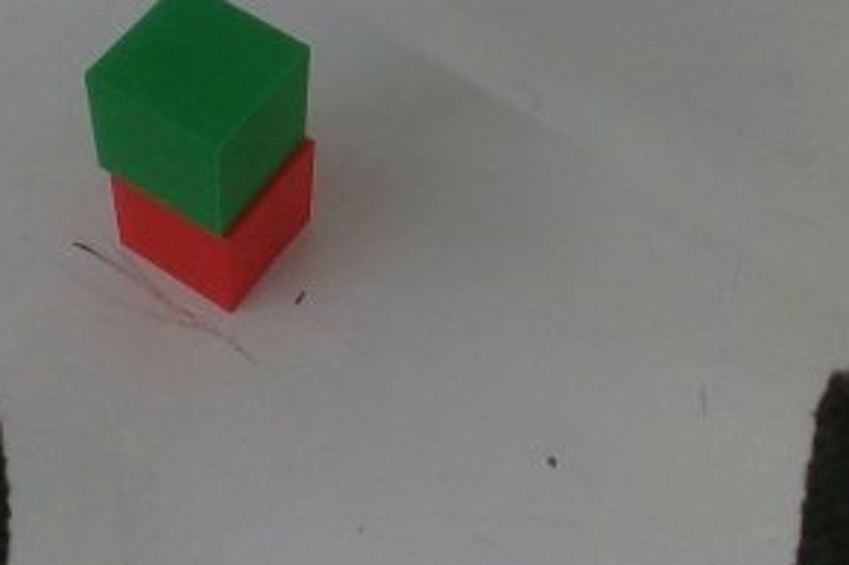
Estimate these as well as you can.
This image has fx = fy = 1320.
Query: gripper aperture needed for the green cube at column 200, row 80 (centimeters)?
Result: 7 cm.
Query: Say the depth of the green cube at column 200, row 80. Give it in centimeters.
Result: 41 cm.
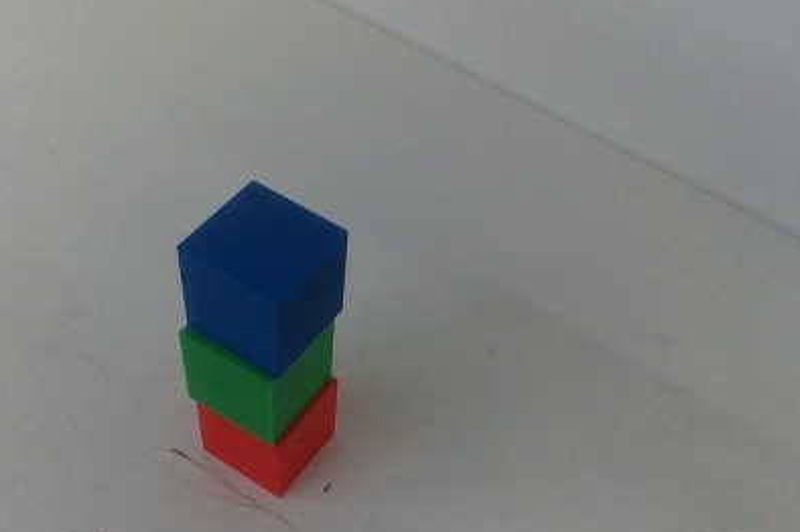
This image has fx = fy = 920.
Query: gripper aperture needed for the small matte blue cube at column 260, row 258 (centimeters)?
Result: 7 cm.
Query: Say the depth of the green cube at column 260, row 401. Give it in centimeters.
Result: 41 cm.
